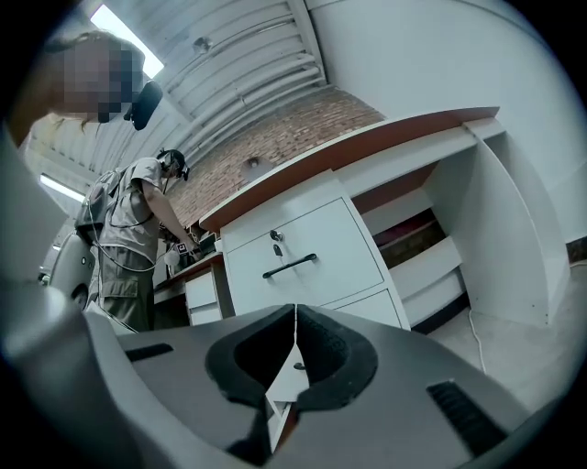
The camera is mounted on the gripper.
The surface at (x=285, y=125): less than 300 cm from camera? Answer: yes
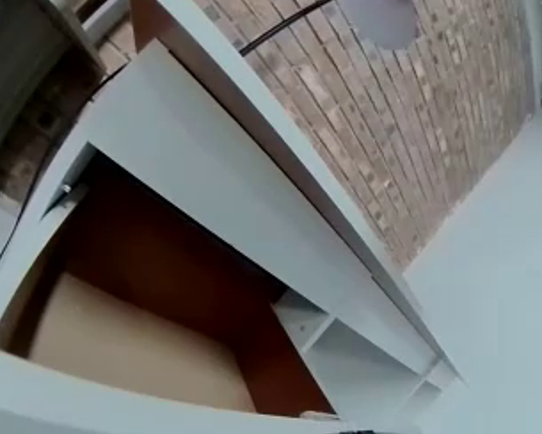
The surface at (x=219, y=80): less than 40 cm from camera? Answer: yes
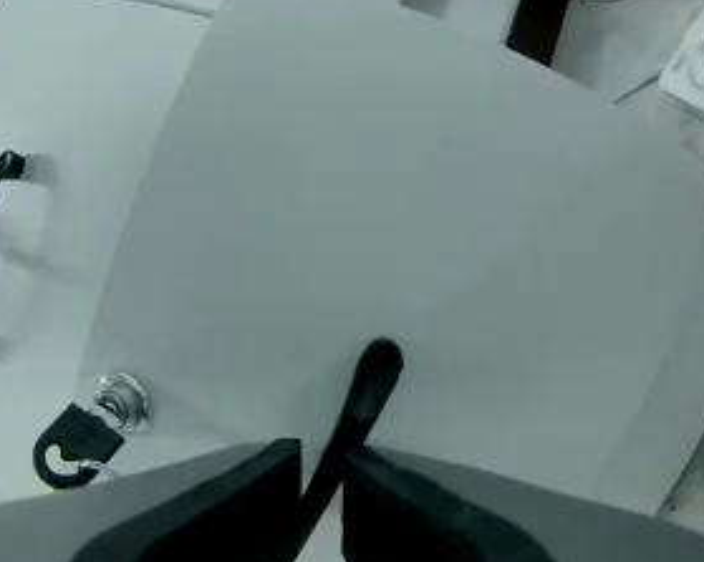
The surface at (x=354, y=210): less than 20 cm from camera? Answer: yes
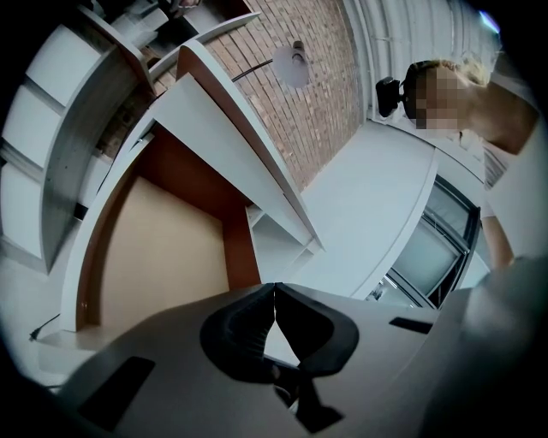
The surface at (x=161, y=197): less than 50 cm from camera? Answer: yes
